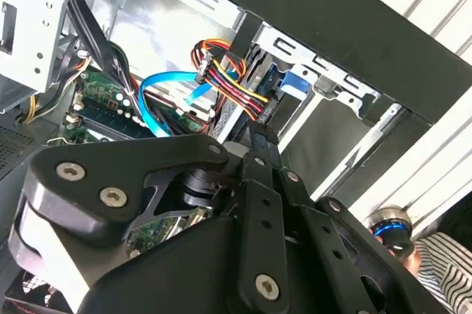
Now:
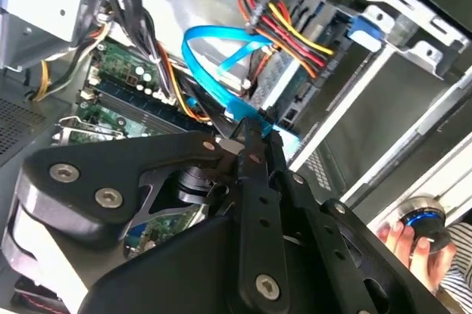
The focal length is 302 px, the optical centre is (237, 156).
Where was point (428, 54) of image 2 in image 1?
[350, 102]
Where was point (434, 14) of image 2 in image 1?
[346, 74]
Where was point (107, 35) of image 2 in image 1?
[90, 65]
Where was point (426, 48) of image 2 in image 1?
[348, 96]
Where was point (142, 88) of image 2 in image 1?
[122, 112]
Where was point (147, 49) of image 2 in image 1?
[122, 83]
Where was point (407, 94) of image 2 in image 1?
[349, 127]
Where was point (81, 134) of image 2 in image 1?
hidden
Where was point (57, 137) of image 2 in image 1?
hidden
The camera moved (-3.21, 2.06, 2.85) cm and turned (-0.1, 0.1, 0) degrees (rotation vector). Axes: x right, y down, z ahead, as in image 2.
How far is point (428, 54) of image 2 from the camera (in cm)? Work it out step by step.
Match in image 1: (350, 102)
Lens distortion: small
Without the rotation = (350, 102) rotated by (0.1, -0.1, 0) degrees = (349, 101)
Disparity in x = 349 − 428 = -79 px
Pixels from centre = 349 − 237 = 112 px
Depth = (focal length × move right − pixels from centre × move ahead) / disparity = (302 × (-3.21) − 112 × 2.85) / (-79) = (-969.42 − 319.2) / (-79) = -1288.62 / (-79) = 16.3 cm
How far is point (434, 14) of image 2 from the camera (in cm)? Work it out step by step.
Match in image 1: (346, 74)
Lens distortion: small
Without the rotation = (346, 74) rotated by (0.1, -0.1, 0) degrees = (345, 73)
Disparity in x = 345 − 434 = -89 px
Pixels from centre = 345 − 237 = 108 px
Depth = (focal length × move right − pixels from centre × move ahead) / disparity = (302 × (-3.21) − 108 × 2.85) / (-89) = (-969.42 − 307.8) / (-89) = -1277.22 / (-89) = 14.4 cm
